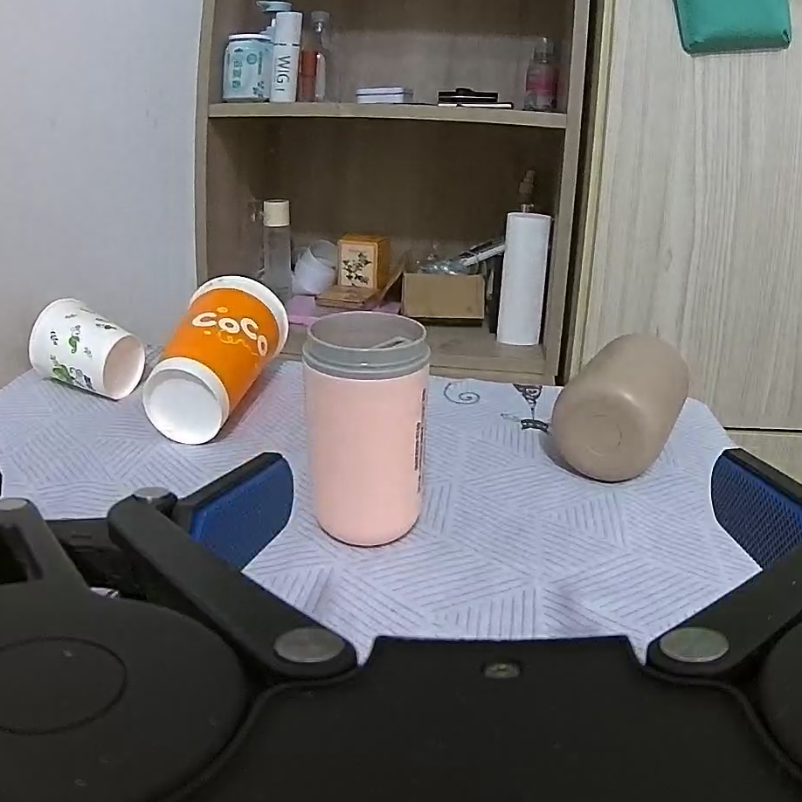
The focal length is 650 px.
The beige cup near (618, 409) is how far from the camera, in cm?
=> roughly 38.5 cm
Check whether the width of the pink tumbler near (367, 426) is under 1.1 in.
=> no
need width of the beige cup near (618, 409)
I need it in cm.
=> roughly 7.3 cm
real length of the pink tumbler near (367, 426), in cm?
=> roughly 12.3 cm
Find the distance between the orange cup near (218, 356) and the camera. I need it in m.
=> roughly 0.408 m
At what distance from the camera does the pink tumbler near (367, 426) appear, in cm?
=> roughly 29.5 cm
